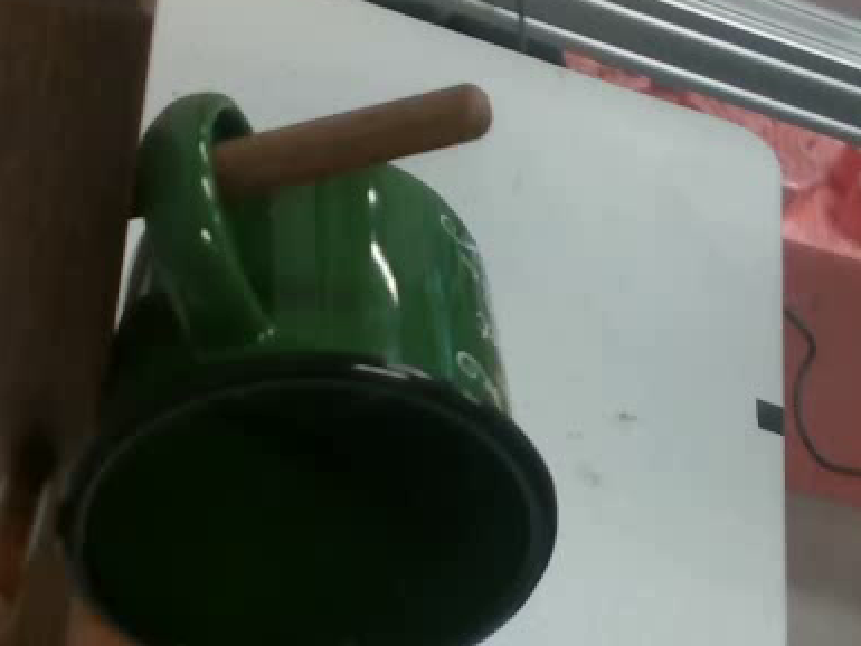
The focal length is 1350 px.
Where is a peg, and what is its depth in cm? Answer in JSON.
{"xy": [358, 137], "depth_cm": 21.8}
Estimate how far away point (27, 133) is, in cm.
20.7
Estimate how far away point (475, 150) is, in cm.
68.9
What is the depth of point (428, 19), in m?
0.95
